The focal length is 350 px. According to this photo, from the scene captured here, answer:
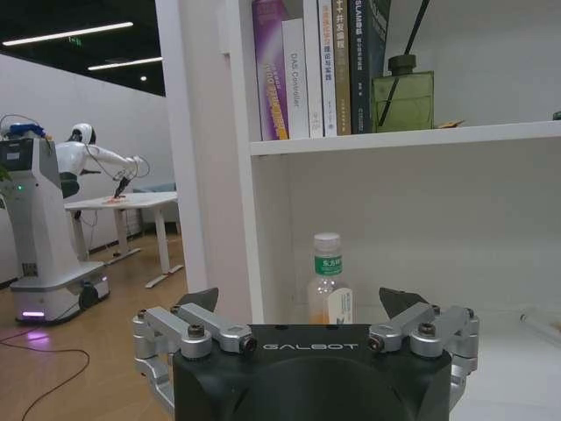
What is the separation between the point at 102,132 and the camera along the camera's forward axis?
4451 mm

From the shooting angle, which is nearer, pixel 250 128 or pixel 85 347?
pixel 250 128

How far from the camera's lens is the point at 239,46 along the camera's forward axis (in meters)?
0.455

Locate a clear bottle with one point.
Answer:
[330, 284]

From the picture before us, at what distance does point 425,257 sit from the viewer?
2.247 ft

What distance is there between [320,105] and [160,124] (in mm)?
5602

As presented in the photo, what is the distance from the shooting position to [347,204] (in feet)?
2.303

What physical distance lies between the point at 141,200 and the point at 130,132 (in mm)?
2069

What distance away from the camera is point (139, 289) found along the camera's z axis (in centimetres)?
297.8

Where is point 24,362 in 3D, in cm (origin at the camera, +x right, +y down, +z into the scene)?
(-149.2, 85.5, 198.3)

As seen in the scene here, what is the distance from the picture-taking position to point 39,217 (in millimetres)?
2308

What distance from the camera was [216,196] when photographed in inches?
30.45

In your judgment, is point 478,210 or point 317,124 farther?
point 478,210

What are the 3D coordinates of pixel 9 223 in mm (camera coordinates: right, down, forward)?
(-2605, 76, 3269)

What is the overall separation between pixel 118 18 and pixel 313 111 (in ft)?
23.063

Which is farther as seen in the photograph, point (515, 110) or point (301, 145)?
point (515, 110)

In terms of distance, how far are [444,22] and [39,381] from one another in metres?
2.306

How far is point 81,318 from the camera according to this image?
2.490 metres
